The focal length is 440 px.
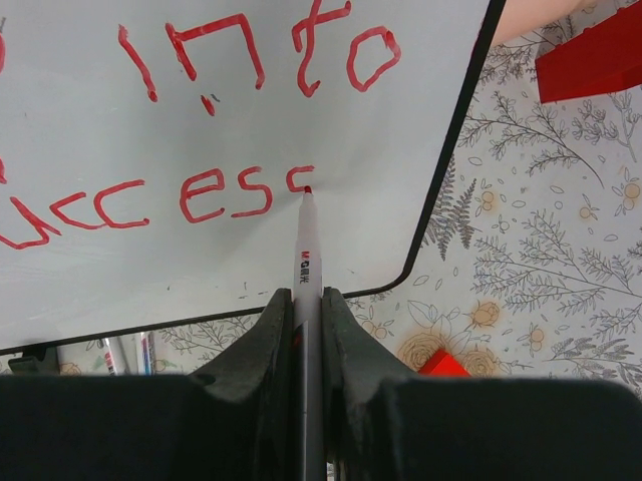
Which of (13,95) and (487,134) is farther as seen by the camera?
(487,134)

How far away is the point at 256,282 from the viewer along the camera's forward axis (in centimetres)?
24.1

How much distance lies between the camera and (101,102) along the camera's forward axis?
14.0 centimetres

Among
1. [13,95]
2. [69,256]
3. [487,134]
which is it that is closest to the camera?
[13,95]

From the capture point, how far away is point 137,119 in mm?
148

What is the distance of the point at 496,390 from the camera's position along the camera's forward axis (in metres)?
0.034

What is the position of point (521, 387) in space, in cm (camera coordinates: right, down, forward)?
(1.6, 1.1, 3.4)

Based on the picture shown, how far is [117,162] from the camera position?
0.524 ft

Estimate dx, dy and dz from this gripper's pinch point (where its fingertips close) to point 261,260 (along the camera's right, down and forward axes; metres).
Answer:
(-0.027, -0.010, 0.077)

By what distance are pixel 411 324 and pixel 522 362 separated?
0.298ft

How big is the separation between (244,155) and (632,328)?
1.080 ft

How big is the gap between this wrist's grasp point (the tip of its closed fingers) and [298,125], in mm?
66

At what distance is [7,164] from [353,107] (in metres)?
0.126

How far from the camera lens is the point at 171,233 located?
19.6 cm

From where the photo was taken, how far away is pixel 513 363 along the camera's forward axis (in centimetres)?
31.8

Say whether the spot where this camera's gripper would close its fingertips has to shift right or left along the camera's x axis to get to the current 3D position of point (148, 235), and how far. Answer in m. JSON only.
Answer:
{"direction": "left", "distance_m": 0.073}

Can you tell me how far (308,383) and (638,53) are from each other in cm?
25.5

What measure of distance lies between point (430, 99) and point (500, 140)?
0.540 ft

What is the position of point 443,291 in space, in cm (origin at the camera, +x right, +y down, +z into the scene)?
(8.6, 3.6, 30.7)

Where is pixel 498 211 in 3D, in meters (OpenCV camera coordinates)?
(0.126, -0.020, 0.311)

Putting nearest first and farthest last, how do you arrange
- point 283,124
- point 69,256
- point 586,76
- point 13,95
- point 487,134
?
point 13,95, point 283,124, point 69,256, point 586,76, point 487,134

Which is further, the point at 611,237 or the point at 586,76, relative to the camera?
the point at 611,237

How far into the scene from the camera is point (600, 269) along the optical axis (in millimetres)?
327

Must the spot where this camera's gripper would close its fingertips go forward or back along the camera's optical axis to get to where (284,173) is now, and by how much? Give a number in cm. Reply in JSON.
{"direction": "forward", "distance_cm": 3.3}

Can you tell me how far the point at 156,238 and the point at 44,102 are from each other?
7.6 centimetres

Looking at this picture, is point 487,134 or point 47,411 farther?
point 487,134

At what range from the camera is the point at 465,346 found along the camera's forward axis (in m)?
0.311
